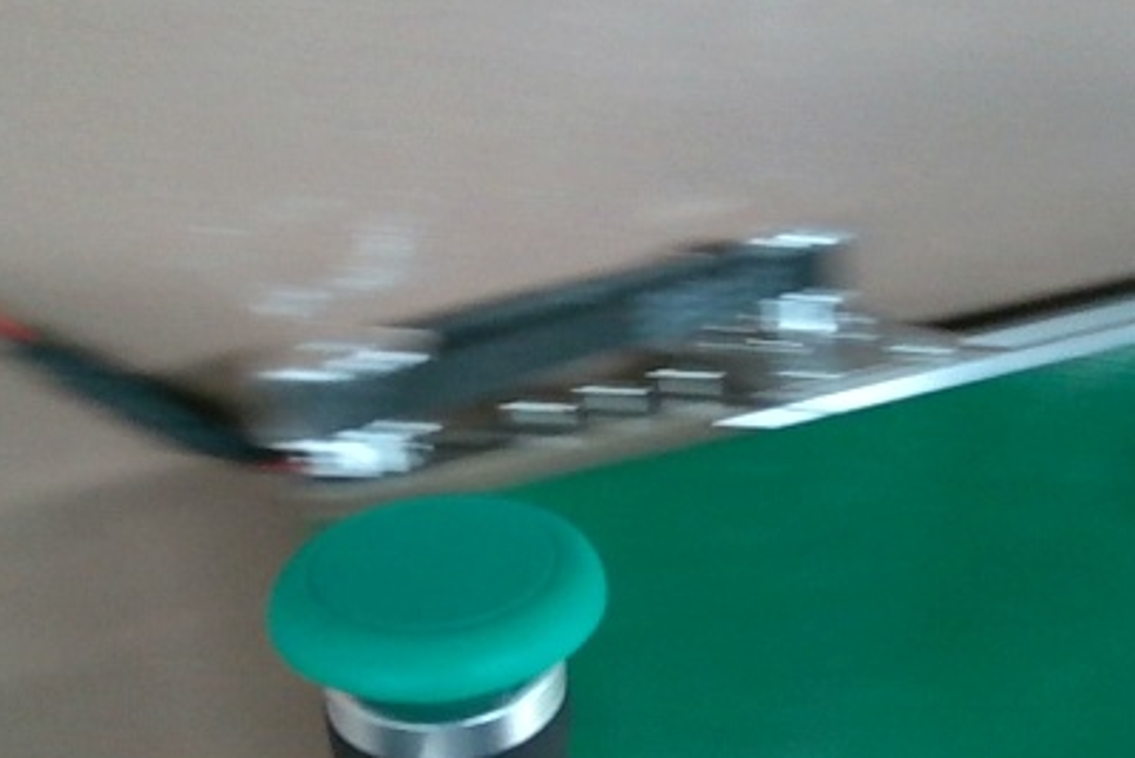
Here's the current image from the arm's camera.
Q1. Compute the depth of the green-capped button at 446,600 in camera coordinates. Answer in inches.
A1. Looks like 4.6 inches.

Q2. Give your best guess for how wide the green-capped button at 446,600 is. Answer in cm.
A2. Close to 3.6 centimeters.

